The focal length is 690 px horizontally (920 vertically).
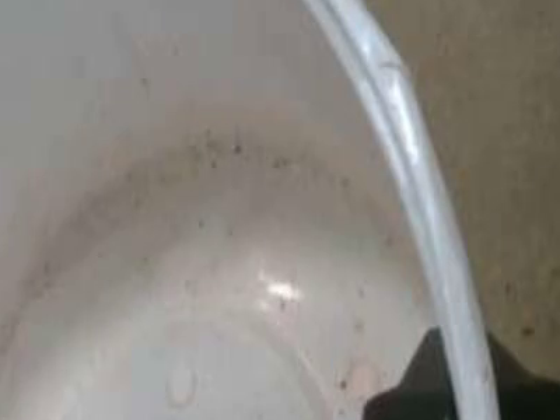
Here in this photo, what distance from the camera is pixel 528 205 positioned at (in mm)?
801

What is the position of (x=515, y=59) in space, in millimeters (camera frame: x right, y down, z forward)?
(299, -144, 850)

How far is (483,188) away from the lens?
0.84 m

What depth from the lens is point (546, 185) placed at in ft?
2.59

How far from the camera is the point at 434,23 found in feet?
3.08

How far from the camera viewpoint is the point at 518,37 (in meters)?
0.85

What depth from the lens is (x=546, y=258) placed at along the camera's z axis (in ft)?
2.54

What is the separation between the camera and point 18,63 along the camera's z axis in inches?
8.53

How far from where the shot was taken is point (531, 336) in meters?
0.77

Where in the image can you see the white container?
(7, 270)

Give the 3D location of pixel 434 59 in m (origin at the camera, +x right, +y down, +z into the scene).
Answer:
(0.211, -0.153, 0.929)
